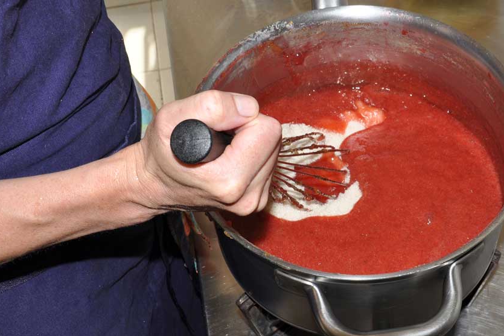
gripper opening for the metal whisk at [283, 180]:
74 mm
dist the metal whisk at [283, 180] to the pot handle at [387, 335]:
288 mm
